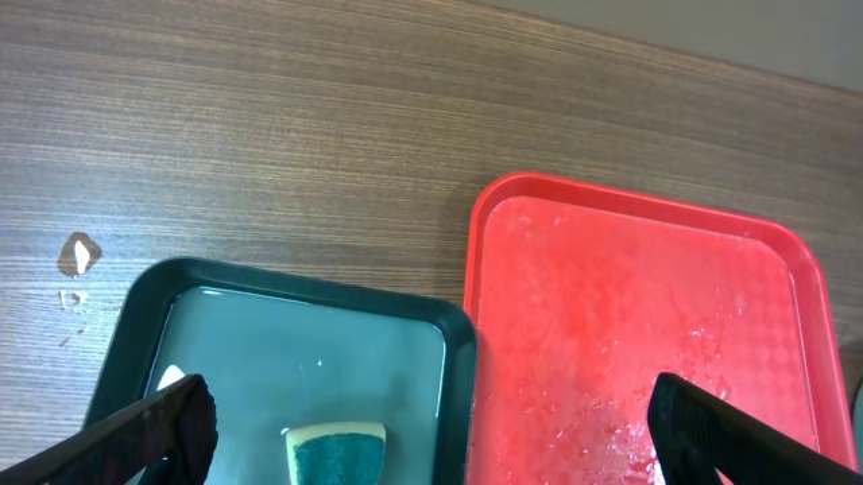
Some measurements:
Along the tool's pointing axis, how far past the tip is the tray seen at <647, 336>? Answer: Roughly 186 mm.
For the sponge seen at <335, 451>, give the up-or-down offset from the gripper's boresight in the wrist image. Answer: 127 mm down in the wrist view.
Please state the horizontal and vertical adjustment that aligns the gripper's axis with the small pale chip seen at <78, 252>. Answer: The gripper should go 211 mm left and 47 mm down.
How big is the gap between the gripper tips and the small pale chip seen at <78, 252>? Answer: The gap is 269 mm.
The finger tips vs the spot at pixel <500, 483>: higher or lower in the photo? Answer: The finger tips are higher in the photo.
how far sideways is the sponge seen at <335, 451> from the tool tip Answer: Roughly 50 mm left.
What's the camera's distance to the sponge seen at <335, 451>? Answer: About 229 mm from the camera.
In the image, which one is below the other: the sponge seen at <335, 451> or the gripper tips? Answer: The sponge seen at <335, 451> appears below the gripper tips in the image.
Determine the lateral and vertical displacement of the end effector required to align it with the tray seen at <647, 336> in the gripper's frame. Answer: The sideways and vertical offset from the gripper's axis to the tray seen at <647, 336> is 159 mm right and 130 mm down.
